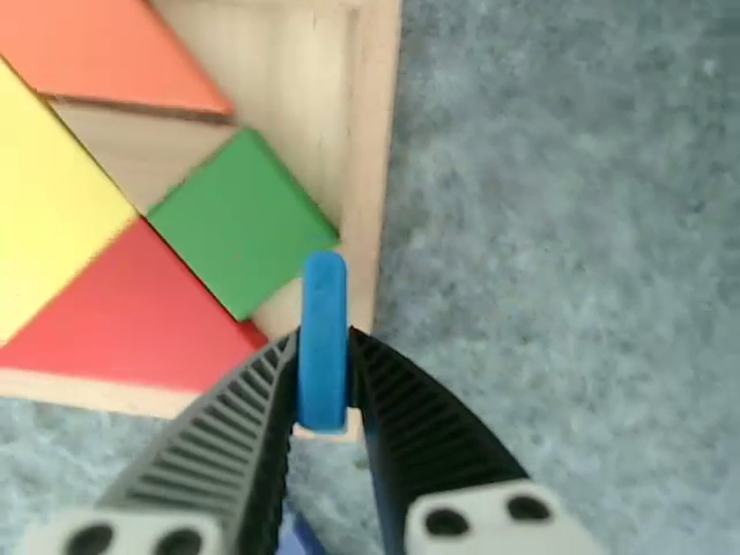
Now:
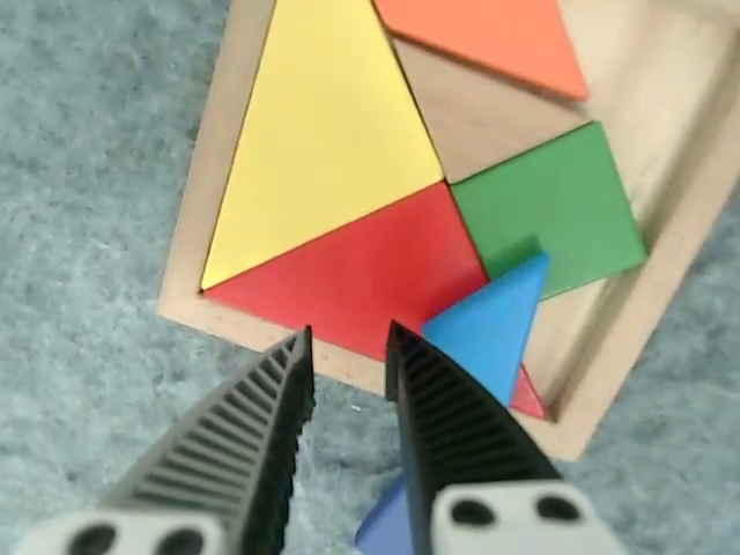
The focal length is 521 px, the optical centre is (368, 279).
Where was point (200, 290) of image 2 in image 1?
out of view
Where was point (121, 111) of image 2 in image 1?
out of view
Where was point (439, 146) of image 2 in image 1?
[123, 185]
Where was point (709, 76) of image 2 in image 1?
[342, 60]
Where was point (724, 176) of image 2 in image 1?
[373, 148]
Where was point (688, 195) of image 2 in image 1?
[350, 174]
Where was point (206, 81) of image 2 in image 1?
out of view
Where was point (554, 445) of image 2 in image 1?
hidden
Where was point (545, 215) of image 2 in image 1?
[233, 224]
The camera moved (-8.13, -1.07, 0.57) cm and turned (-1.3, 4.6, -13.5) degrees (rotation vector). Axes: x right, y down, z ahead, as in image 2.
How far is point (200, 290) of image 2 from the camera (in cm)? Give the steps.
Match in image 1: out of view, so can't triangulate
Depth by eye ≈ 13.8 cm
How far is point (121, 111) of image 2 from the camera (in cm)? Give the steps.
Match in image 1: out of view, so can't triangulate
Depth by eye ≈ 13.5 cm
